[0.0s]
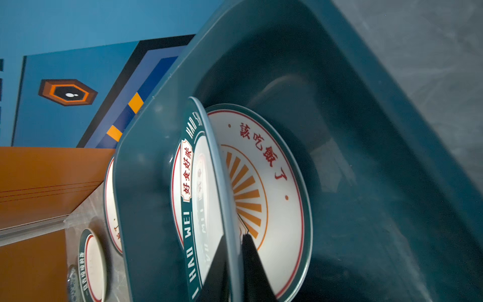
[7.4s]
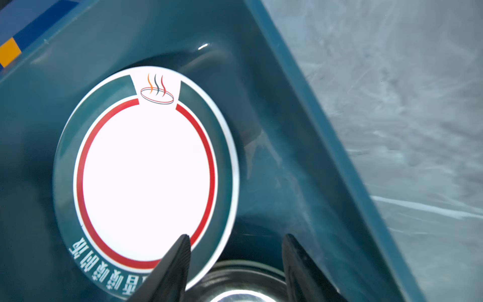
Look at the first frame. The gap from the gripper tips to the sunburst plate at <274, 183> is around 58 mm.
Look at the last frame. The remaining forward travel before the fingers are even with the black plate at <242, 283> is 8 mm.
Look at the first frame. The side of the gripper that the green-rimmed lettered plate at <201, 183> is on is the left.
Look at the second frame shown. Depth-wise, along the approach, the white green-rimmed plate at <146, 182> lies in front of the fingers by 67 mm.
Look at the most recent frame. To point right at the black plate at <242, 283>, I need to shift 6 mm right and 55 mm down.
